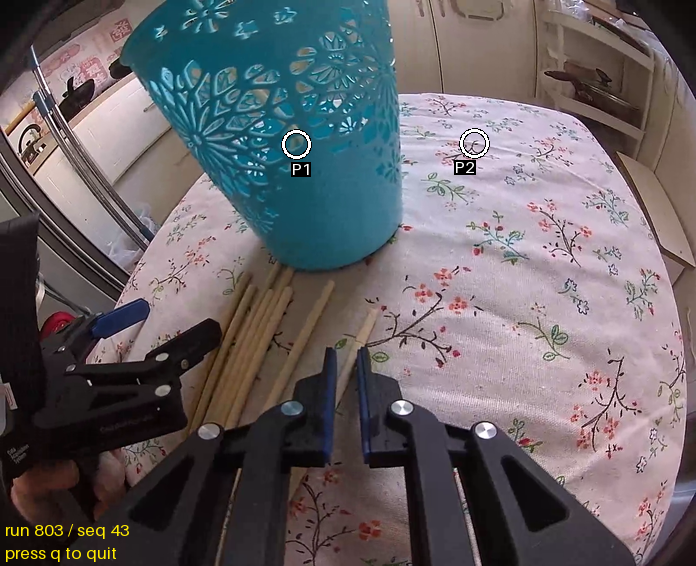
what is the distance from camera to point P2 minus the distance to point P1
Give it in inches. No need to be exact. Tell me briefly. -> By about 4 in.
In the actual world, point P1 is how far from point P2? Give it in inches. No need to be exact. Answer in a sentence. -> I'd say 8 in.
